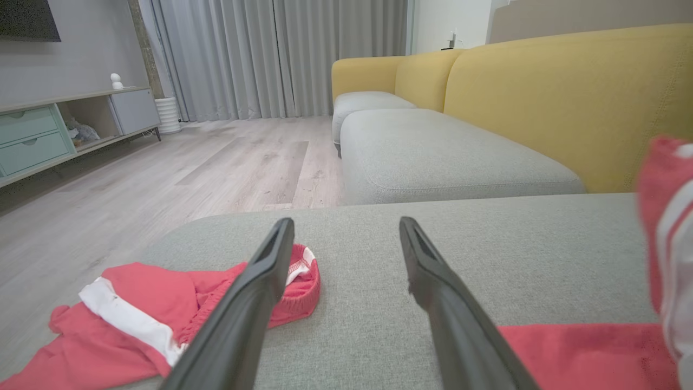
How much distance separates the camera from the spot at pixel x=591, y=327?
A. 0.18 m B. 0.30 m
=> A
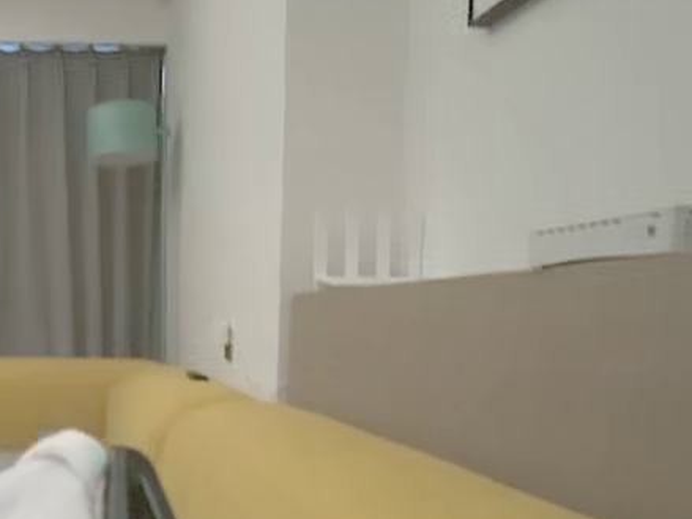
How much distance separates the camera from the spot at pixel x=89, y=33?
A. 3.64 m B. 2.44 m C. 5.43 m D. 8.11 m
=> A
